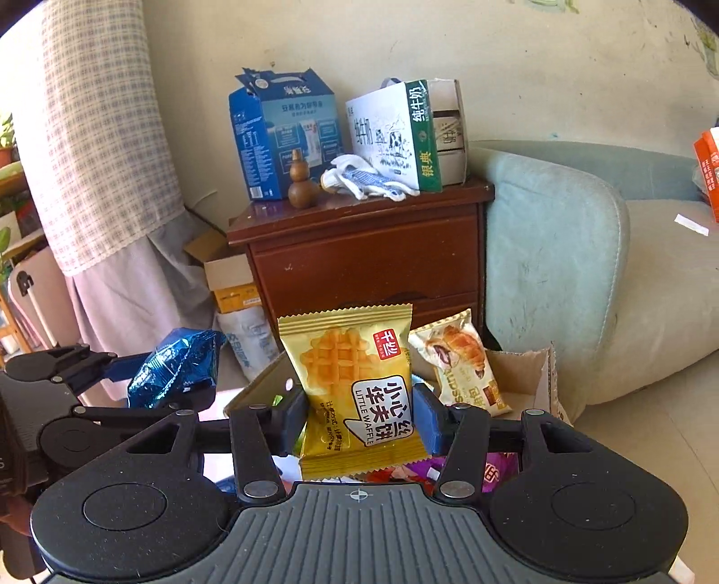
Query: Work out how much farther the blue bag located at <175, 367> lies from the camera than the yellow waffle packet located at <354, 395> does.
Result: 2.7 inches
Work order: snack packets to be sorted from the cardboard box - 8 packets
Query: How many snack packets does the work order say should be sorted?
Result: 8 packets
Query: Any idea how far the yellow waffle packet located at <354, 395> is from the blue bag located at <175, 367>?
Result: 5.4 inches
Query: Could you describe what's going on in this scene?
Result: A black gripper is holding up a packaged snack in front of an open cardboard box of other wrapped items, while another dark mechanical arm at the left is by a shiny foil packet. Behind them are a reddish-brown wooden cabinet with cartons on top, a pale sofa and a checked cloth hanging against a cream wall.
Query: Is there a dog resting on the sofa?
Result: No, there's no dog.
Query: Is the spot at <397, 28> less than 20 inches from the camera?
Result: nope
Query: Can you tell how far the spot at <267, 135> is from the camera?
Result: 24.0 inches
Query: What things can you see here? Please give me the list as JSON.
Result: ["black gripper", "yellow snack packet", "blue foil packet", "cream-colored snack packet", "open cardboard box", "wooden cabinet", "blue carton", "white and green carton", "brown gourd-shaped object", "white and blue glove-like item", "sofa", "checked cloth"]
